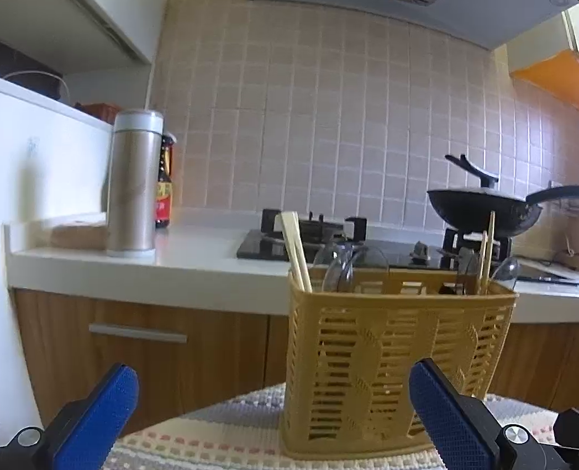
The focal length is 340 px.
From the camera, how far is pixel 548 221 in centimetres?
104.7

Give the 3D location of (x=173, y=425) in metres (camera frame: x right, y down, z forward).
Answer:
(-0.104, 0.168, 0.255)

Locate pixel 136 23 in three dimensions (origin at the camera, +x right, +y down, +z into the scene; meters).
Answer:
(-0.398, -0.587, 0.721)

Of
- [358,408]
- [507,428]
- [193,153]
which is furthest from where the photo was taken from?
[193,153]

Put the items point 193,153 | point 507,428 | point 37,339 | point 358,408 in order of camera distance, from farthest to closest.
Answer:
point 193,153, point 37,339, point 358,408, point 507,428

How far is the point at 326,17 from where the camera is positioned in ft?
3.066

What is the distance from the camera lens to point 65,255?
39.5 centimetres

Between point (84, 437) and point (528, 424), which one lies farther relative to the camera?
point (528, 424)

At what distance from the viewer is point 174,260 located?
423mm

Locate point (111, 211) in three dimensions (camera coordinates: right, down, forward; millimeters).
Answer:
(-238, -36, 413)

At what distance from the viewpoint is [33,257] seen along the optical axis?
375mm

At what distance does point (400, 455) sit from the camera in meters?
0.232

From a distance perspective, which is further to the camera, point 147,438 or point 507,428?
point 147,438

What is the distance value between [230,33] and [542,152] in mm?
1197

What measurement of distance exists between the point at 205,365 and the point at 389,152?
2.728ft

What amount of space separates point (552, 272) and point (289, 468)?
2.818ft

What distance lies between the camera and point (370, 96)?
3.190ft

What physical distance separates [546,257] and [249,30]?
4.353 feet

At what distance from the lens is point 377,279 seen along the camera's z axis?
0.931ft

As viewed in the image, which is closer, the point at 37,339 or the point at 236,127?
the point at 37,339

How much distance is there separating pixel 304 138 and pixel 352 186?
0.203 metres

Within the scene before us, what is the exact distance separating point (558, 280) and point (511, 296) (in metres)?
0.502

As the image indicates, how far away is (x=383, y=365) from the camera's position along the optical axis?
221 millimetres
